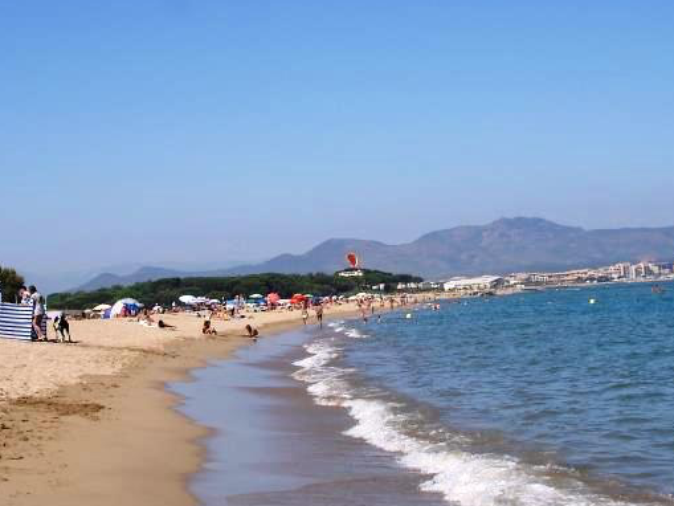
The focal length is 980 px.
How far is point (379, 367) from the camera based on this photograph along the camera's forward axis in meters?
27.3

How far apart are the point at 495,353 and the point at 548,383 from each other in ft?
31.9

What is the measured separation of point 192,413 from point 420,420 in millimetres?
4298

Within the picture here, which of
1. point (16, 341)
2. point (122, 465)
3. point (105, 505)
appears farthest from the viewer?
point (16, 341)

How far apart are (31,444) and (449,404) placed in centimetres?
819

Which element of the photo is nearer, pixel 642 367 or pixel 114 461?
pixel 114 461

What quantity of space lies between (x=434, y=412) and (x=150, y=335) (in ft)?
87.5

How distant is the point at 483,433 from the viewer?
46.0 ft

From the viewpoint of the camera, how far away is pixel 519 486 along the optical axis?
1024 centimetres

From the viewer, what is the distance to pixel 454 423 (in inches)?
600

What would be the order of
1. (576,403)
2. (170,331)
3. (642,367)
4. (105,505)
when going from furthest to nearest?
(170,331) → (642,367) → (576,403) → (105,505)

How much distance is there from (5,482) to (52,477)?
653 millimetres

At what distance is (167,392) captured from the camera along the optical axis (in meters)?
20.7

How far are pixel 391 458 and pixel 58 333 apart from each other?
77.0ft

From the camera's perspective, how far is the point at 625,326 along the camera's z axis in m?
43.5

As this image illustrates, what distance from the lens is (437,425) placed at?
15028 mm

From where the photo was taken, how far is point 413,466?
11.8 m

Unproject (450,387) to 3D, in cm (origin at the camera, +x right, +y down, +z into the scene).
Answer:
(234, 280, 2062)

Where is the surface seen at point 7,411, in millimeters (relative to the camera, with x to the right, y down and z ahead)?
(-4931, 2375, 14256)

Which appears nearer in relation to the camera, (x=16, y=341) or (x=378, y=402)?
(x=378, y=402)

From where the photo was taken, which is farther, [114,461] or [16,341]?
[16,341]

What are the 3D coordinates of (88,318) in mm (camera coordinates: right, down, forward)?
(-14471, 3833, 55826)

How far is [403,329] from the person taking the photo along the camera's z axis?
50918mm
